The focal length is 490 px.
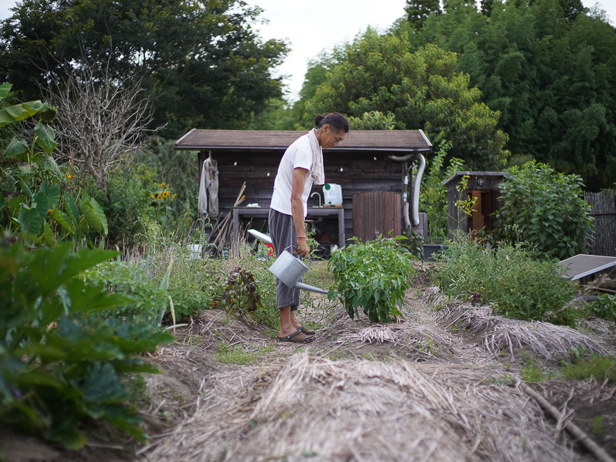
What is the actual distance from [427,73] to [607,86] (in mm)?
10206

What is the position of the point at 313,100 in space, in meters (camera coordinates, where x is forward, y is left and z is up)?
(20.95, -0.23, 5.60)

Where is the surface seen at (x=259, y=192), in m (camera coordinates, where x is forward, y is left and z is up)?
(10.63, 1.06, 0.85)

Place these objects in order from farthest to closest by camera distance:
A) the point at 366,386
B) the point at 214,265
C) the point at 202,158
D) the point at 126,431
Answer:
the point at 202,158 > the point at 214,265 > the point at 366,386 > the point at 126,431

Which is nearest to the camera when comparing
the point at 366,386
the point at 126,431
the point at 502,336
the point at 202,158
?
the point at 126,431

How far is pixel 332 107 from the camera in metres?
19.9

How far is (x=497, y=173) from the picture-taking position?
10710 millimetres

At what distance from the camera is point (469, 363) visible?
333 cm

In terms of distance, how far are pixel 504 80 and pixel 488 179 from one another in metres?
13.7

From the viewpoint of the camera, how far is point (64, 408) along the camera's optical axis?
174cm

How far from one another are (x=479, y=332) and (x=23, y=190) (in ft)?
13.7

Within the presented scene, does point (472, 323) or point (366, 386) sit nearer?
point (366, 386)

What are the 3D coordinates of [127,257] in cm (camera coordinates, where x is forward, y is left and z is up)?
(386, 144, -21)

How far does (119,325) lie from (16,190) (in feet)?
10.2

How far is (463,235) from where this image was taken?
20.0 ft

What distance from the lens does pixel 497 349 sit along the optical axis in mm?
3621

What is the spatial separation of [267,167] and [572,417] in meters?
8.87

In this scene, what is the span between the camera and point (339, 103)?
64.7 feet

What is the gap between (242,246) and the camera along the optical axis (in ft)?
18.3

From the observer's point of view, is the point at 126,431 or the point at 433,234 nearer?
the point at 126,431

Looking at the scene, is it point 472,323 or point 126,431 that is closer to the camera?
point 126,431

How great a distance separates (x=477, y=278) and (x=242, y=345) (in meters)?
2.55

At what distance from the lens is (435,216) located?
41.3 feet
